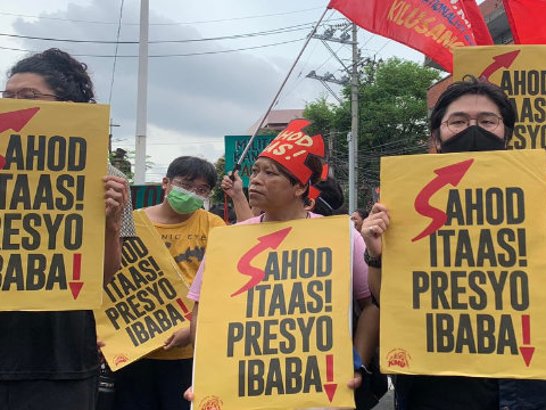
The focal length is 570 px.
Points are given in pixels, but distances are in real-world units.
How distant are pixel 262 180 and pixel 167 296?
3.60 ft

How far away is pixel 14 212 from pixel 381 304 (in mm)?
1363

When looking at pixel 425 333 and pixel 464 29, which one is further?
pixel 464 29

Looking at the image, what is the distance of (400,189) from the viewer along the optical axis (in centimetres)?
209

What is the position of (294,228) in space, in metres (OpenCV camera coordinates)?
(0.09, 0.10, 2.39)

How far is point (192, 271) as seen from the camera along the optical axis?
11.2 feet

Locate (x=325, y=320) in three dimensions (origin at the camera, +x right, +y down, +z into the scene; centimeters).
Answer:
(20, 43, 212)

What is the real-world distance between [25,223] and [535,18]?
431cm

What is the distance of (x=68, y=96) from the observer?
2295 mm

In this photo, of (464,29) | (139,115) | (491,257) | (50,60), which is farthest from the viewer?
(139,115)

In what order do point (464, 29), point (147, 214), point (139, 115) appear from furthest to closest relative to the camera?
1. point (139, 115)
2. point (464, 29)
3. point (147, 214)

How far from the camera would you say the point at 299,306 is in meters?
2.16

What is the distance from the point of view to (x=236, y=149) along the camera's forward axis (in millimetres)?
7819

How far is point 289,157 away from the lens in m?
2.53

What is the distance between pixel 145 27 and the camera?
1013cm

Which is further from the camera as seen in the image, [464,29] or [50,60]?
[464,29]

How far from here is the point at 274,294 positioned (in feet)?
7.22

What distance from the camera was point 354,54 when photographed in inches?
1287

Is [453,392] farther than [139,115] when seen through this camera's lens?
No

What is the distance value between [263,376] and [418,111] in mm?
35974

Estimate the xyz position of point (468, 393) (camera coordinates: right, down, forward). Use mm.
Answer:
(670, 647, 1974)

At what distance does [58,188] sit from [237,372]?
37.1 inches

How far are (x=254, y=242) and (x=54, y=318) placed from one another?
841 millimetres
